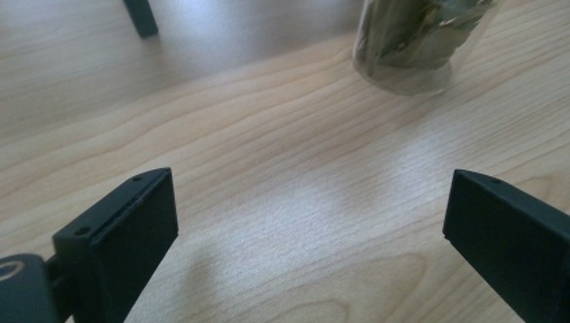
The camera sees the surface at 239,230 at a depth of 5 in.
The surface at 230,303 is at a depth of 4 in.
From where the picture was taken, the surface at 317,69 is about 7 in away.
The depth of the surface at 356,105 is 6 in.
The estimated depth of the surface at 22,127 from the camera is 6 in.
